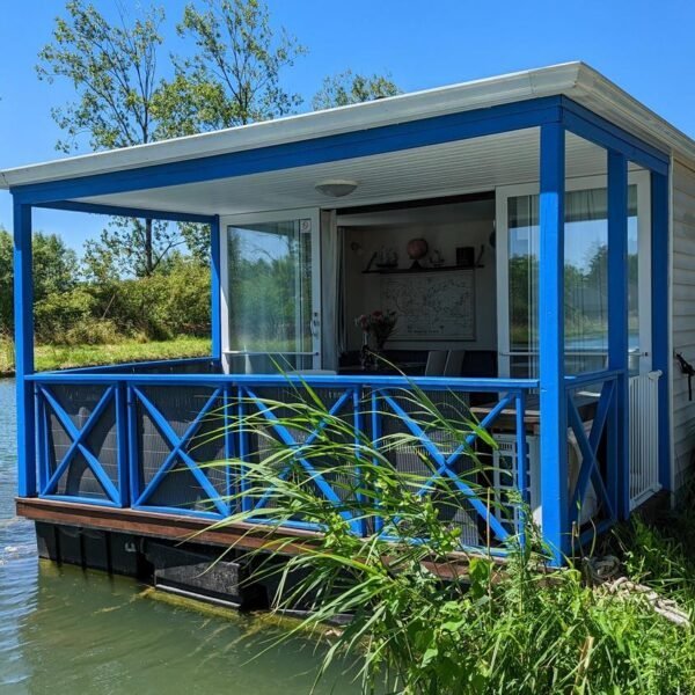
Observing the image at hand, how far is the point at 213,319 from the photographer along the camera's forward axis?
7184mm

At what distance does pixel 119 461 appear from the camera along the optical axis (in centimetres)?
491

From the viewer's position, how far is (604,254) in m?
5.07

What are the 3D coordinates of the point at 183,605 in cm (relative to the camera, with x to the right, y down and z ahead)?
(-94, 147, 466)

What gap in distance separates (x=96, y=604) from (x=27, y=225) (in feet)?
8.26

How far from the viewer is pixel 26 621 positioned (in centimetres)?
452

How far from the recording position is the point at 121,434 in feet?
16.1

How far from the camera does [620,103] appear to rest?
3.75m

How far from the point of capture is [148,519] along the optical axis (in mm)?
4727

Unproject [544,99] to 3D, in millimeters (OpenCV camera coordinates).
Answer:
(841, -1058, 3467)

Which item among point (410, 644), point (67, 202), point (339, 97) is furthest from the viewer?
point (339, 97)

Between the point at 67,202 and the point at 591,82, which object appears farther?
the point at 67,202

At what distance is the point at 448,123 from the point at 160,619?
3.02 m

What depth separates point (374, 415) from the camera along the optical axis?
13.1 feet

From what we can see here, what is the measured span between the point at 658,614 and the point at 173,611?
2724 millimetres

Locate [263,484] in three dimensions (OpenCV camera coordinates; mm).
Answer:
(-421, 688, 4082)

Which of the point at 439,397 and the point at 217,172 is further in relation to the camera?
the point at 217,172

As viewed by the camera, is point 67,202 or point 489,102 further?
point 67,202

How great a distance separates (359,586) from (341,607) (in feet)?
0.27

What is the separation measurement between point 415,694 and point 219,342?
515 cm

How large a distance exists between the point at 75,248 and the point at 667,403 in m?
20.7

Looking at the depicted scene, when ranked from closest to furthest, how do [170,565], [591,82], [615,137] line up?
[591,82], [615,137], [170,565]

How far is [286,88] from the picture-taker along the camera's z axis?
20.8 m
